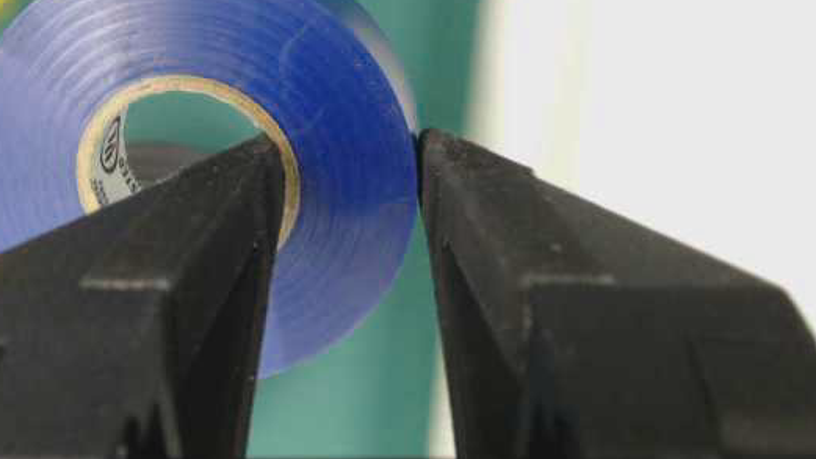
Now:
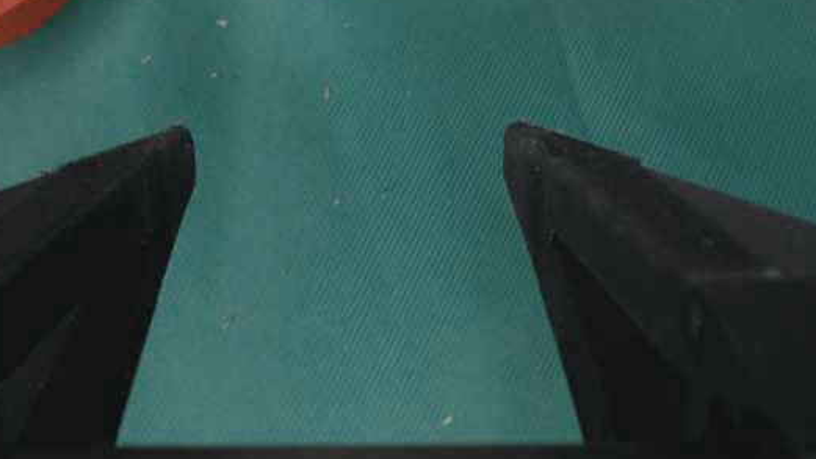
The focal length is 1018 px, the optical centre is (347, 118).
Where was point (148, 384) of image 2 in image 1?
out of view
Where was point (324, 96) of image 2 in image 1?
out of view
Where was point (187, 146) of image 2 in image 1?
on the gripper
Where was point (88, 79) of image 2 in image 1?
out of view
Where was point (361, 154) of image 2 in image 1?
out of view
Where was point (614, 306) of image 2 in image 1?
on the gripper
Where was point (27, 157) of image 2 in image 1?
out of view
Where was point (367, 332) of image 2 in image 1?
out of view
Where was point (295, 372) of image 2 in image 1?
out of view
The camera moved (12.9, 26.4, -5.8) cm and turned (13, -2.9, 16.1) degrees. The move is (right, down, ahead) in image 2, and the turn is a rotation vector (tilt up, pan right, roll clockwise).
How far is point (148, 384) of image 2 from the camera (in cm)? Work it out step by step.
Same point in image 1: out of view, so can't triangulate
Estimated depth ≈ 24.5 cm
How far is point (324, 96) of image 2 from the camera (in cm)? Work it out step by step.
Same point in image 1: out of view, so can't triangulate
Estimated depth ≈ 26.6 cm
